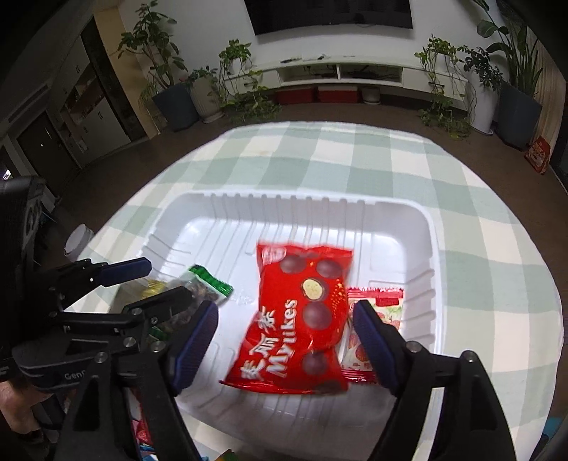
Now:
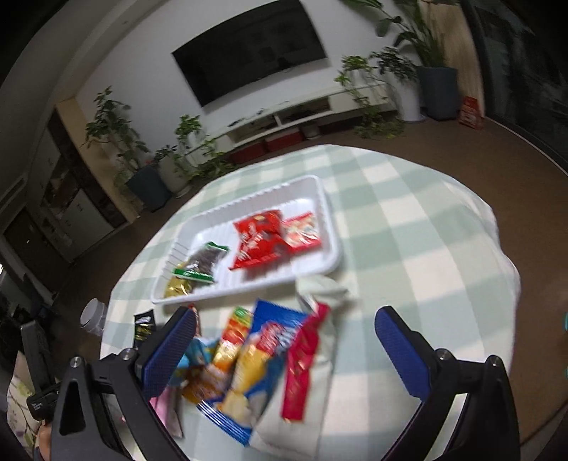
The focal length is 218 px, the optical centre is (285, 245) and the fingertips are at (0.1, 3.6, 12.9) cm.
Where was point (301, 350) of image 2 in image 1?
out of view
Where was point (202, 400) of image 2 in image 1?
out of view
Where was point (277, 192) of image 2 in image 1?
[347, 207]
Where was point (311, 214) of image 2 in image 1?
[402, 296]
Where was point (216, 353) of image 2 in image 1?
out of view
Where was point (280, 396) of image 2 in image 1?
out of view
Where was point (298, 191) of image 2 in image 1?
[385, 221]
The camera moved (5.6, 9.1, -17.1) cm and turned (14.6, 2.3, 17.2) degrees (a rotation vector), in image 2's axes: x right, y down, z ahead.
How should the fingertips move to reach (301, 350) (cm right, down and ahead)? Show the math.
Match in image 1: out of view, so can't triangulate
Depth ≈ 15.3 cm
Right of the camera ≈ 1.3 cm
Down from the camera ≈ 8.0 cm
From the fingertips = (right, down, depth) − fingertips = (1.3, 8.0, 15.3) − (0.1, 3.6, 12.9) = (1.2, 4.4, 2.4) cm
Is that point where the fingertips would close? no
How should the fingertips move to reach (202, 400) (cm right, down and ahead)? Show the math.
Match in image 1: out of view, so can't triangulate
Depth ≈ 15.3 cm
Right of the camera ≈ -7.7 cm
Down from the camera ≈ 14.4 cm
From the fingertips = (right, down, depth) − fingertips = (-7.7, 14.4, 15.3) − (0.1, 3.6, 12.9) = (-7.8, 10.8, 2.4) cm
Is that point where the fingertips would close? no
